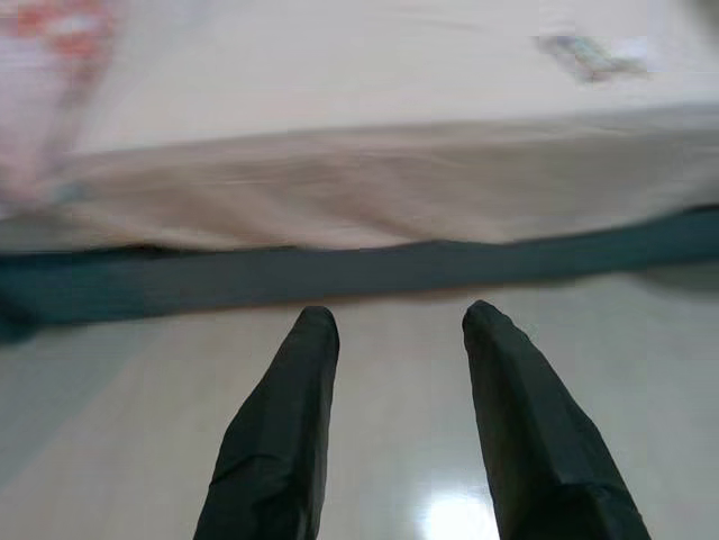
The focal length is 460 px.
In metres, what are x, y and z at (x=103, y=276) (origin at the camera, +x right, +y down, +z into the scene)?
(-0.477, 0.016, 0.835)

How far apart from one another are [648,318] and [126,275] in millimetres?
1030

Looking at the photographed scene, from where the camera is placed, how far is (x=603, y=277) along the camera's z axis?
99.4 centimetres

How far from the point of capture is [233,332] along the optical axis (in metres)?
0.933

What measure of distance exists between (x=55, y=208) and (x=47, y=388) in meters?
0.455

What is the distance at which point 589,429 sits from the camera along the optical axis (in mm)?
67

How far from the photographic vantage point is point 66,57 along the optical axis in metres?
0.583

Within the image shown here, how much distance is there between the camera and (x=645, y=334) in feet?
3.001

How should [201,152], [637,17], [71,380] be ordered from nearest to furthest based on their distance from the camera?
1. [201,152]
2. [637,17]
3. [71,380]

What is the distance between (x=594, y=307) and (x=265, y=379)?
3.307 feet

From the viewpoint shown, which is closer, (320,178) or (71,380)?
(320,178)

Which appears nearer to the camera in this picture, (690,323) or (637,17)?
(637,17)

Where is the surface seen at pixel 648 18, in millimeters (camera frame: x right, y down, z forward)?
(477, -416, 765)

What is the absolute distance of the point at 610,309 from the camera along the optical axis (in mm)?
947

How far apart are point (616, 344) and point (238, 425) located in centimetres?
98.7

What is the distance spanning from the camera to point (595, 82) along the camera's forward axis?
65.5 cm

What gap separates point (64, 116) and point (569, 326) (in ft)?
2.999

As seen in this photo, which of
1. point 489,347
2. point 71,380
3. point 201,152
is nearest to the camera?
point 489,347

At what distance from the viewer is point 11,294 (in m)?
0.858

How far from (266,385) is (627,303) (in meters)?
1.053

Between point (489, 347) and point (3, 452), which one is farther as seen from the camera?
point (3, 452)

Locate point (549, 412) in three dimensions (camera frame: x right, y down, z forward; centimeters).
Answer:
(2.8, 2.2, 6.8)

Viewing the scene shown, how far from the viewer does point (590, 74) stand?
665mm
